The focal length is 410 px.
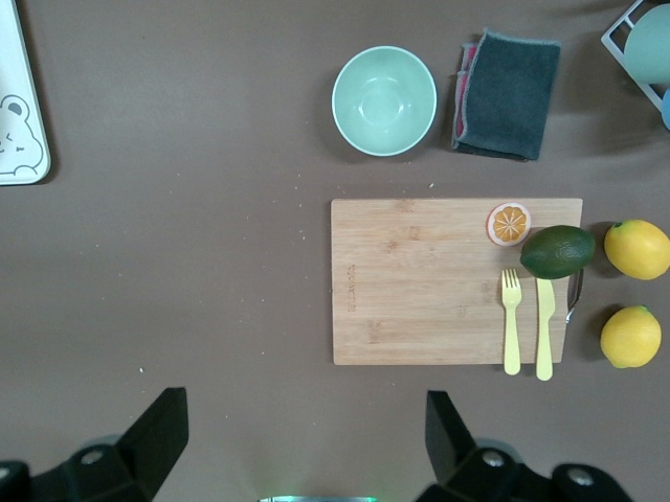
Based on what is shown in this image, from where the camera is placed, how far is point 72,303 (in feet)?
1.914

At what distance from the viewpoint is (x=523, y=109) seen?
0.495 m

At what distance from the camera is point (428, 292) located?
55.7 centimetres

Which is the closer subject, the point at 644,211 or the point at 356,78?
the point at 356,78

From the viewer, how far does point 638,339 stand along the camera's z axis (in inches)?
20.64

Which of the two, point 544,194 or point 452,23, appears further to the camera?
point 544,194

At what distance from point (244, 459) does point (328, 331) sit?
263 millimetres

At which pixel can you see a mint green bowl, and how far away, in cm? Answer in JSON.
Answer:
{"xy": [384, 101], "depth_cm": 50.1}

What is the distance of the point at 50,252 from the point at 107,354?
6.59 inches

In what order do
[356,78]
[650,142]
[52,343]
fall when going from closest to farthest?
[356,78] < [650,142] < [52,343]

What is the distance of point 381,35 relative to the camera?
495 mm

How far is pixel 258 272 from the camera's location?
0.569m

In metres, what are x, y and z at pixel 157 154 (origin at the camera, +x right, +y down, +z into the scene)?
(-0.238, -0.130, 0.533)

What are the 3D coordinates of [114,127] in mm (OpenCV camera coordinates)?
(-292, -165, 526)

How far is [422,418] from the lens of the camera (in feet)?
2.034

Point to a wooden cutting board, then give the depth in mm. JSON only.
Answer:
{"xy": [450, 280], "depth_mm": 552}

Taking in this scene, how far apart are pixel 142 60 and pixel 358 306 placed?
0.425 m

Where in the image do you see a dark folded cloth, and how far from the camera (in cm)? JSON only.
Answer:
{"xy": [508, 94], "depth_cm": 49.2}

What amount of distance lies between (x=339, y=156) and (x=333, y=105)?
0.249 ft

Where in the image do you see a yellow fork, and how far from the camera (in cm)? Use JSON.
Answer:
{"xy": [512, 335], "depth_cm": 56.5}

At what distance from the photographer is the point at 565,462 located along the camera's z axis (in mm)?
633
